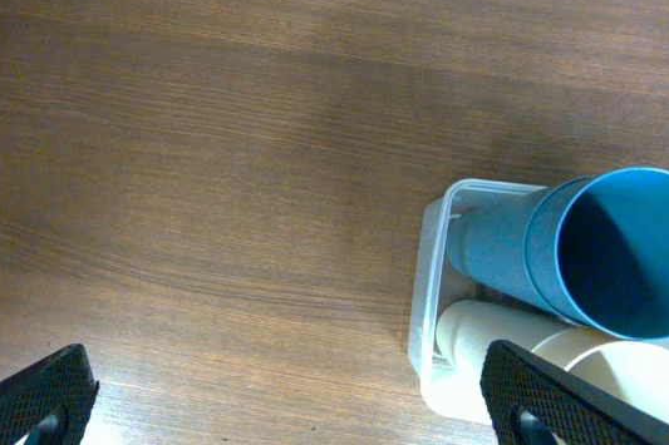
* **fingertips → the blue cup at 580,246:** 29.5 cm
